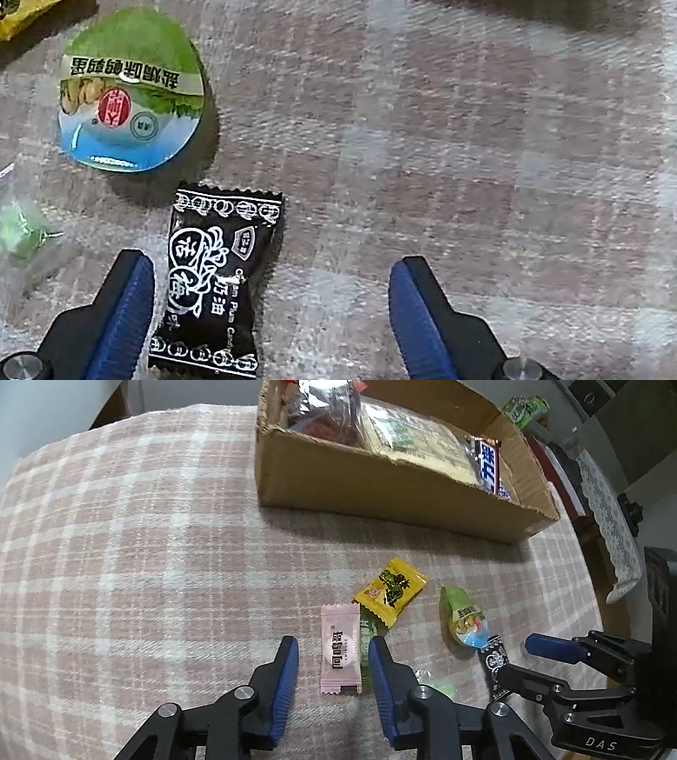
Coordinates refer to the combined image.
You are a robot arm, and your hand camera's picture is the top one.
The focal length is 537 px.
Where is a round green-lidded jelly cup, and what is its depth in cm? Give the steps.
Location: (133, 89)
Endpoints: (57, 89), (209, 89)
Apparent size = 209 - 57 = 152 px
True size: about 4.1 cm
Depth = focal length * true size / apparent size = 537 * 4.1 / 152 = 14.5 cm
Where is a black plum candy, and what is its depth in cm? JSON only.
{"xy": [216, 278], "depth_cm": 12.8}
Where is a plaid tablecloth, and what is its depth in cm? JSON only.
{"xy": [568, 119], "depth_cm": 13.1}
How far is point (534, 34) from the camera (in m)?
0.137
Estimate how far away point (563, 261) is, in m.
0.123
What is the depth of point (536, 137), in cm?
13.2
